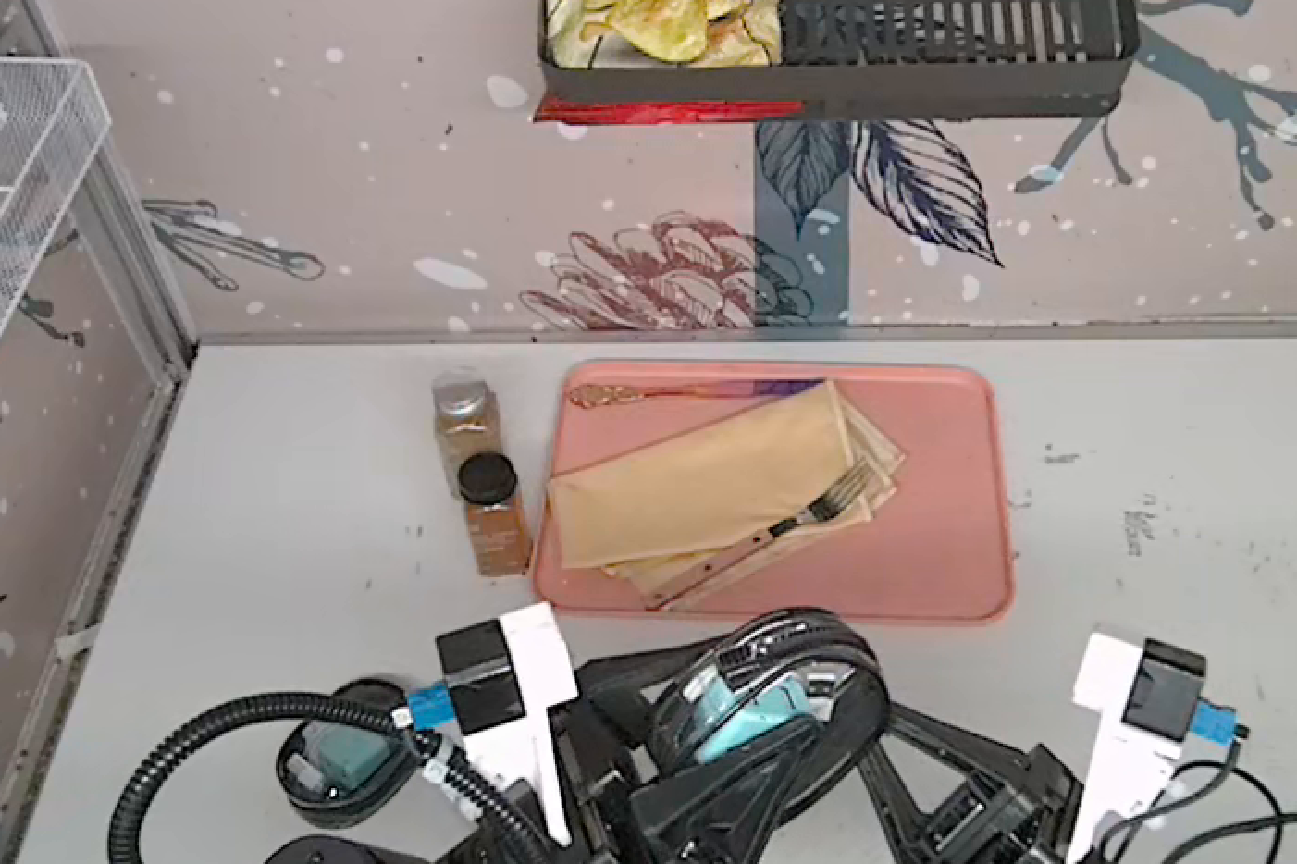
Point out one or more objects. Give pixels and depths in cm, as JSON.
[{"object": "tan spice jar", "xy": [469, 422], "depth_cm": 105.6}, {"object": "brown spice bottle black cap", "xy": [496, 517], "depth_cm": 101.0}, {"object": "black fork on tray", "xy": [839, 494], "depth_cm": 109.6}]
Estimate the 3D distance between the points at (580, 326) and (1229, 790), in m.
0.86
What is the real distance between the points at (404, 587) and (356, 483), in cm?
13.1
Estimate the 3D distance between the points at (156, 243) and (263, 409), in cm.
17.3
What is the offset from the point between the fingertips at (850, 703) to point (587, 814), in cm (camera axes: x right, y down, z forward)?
-10.8, 3.7, -3.7
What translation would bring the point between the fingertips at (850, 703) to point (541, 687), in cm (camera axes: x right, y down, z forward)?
-12.1, -1.9, -6.8
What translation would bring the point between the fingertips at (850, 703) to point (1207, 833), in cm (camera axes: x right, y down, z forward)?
13.1, 3.8, -6.2
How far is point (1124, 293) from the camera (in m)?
1.24
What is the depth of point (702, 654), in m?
0.58
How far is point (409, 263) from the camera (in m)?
1.22
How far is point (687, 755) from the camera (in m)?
0.53
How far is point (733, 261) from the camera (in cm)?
122.2
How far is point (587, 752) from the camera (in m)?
0.55
